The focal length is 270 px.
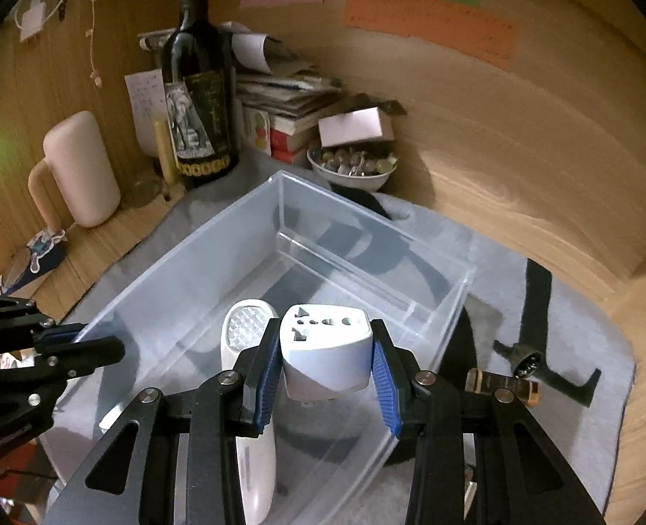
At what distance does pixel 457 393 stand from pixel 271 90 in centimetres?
29.3

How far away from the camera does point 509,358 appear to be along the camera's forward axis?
18.8cm

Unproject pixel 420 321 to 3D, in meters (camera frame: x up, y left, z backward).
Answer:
(-0.047, -0.077, -0.199)

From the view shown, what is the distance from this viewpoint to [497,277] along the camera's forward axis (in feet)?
0.806

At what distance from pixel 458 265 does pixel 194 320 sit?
19.6cm

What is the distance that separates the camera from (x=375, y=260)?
200 millimetres

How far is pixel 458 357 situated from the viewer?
0.191 metres

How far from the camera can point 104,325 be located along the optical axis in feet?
0.374

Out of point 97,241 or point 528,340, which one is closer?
point 528,340

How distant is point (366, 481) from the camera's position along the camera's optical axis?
7.9 cm

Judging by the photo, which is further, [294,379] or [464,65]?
[464,65]

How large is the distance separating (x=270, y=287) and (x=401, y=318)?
0.366 ft

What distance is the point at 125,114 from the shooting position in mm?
272

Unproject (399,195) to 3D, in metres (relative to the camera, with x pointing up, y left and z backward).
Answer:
(0.097, -0.110, -0.368)

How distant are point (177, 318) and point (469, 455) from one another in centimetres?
23.8

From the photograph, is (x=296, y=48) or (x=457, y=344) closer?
(x=457, y=344)

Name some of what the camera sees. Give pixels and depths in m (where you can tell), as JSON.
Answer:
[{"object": "black strap", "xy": [535, 314], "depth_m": 0.216}, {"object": "gold tube", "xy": [505, 383]}, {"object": "clear plastic bin", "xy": [283, 192]}, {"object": "white travel adapter", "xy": [327, 348], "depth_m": 0.096}, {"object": "dark wine bottle", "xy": [201, 105], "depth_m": 0.205}]

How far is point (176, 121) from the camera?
0.696 feet
